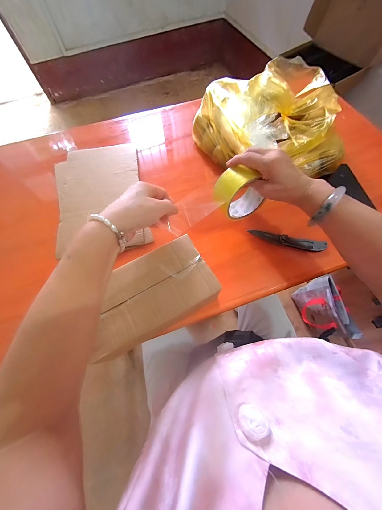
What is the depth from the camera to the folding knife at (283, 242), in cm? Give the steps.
Edge pixels: (248, 232), (327, 247)
Actual span across the view ≈ 16.5 cm
Span in pixels = √((327 - 248)² + (247 - 232)²) = 80 px
Focal length ≈ 190 px
Depth = focal length · actual span / span in pixels = 190 · 16.5 / 80 = 39.2 cm
